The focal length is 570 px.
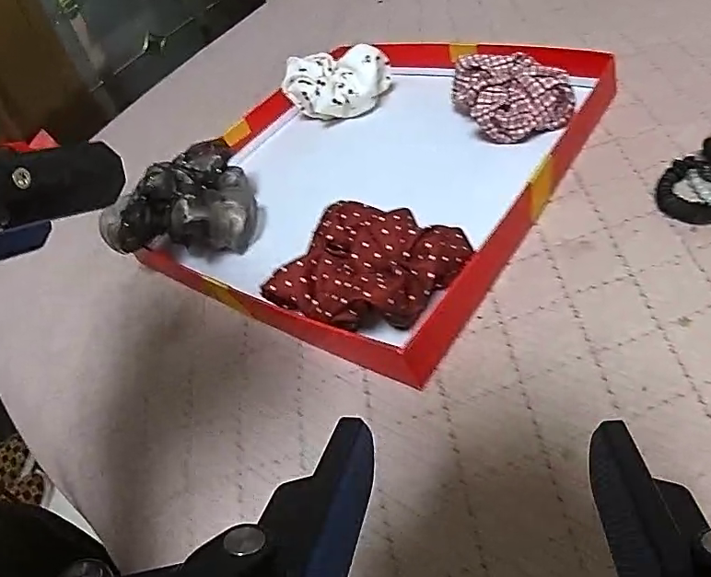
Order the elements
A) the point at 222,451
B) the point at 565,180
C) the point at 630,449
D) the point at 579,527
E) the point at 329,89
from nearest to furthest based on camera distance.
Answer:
the point at 630,449 < the point at 579,527 < the point at 222,451 < the point at 565,180 < the point at 329,89

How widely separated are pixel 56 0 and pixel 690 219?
1.132 metres

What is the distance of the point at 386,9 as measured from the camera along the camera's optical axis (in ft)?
2.006

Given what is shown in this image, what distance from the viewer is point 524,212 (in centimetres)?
27.2

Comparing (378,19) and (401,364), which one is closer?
(401,364)

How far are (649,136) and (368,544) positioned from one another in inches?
11.03

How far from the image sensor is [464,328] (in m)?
0.258

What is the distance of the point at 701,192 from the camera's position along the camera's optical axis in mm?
256

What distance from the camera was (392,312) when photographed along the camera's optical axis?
23.9 centimetres

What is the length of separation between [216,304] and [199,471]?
10.9cm

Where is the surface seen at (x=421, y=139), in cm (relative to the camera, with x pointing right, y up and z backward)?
(4.3, 10.1, -37.5)

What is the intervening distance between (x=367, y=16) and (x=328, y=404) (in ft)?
1.715

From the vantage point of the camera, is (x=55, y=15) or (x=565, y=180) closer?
(x=565, y=180)

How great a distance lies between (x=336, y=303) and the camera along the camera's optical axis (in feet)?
0.821

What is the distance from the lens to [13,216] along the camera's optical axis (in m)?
0.119

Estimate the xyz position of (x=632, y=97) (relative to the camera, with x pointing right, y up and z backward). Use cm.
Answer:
(18.4, 13.4, -33.9)

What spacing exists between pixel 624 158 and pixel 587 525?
21.9 cm

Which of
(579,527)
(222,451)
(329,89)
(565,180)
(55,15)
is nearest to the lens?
(579,527)

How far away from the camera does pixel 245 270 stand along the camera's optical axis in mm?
342

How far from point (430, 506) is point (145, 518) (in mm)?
148

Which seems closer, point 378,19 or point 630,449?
point 630,449

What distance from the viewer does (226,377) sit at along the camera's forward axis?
29.2 cm

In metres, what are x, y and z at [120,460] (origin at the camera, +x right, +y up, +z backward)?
(-0.134, -0.093, -0.286)
